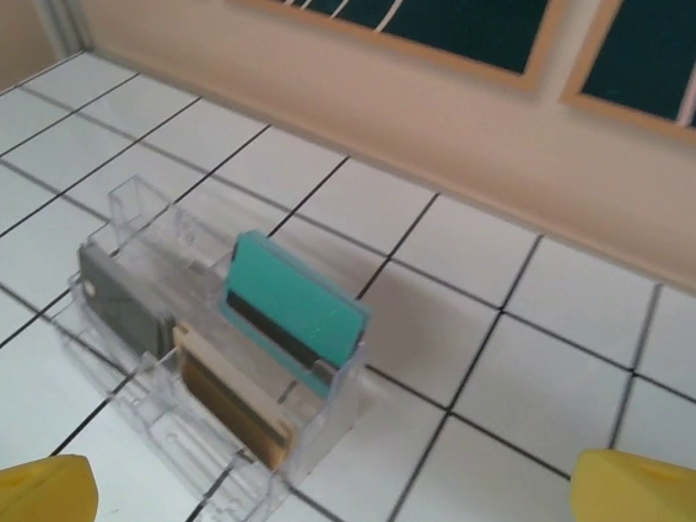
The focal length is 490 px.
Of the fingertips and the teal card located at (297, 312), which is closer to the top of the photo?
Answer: the teal card located at (297, 312)
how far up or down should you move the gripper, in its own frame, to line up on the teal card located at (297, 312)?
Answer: down: 0.046 metres
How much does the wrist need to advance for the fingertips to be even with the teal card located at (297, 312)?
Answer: 0.154 metres
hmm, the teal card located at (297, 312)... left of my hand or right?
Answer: left
